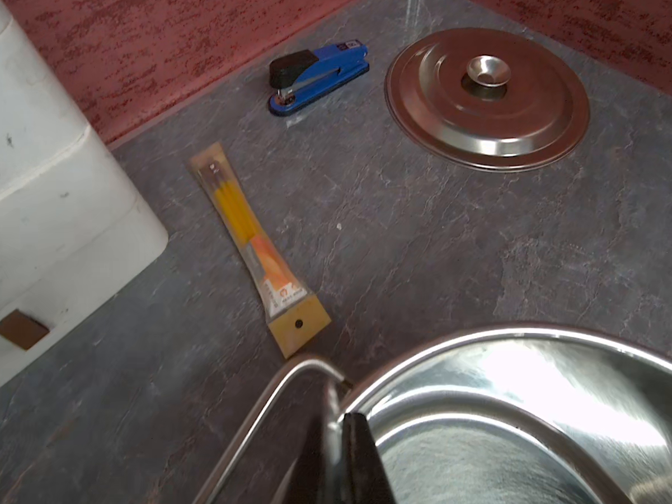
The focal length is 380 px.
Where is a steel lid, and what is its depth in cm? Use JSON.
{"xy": [485, 98], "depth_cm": 48.3}
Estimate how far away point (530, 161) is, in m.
0.45
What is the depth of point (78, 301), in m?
0.34
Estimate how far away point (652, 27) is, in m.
0.54
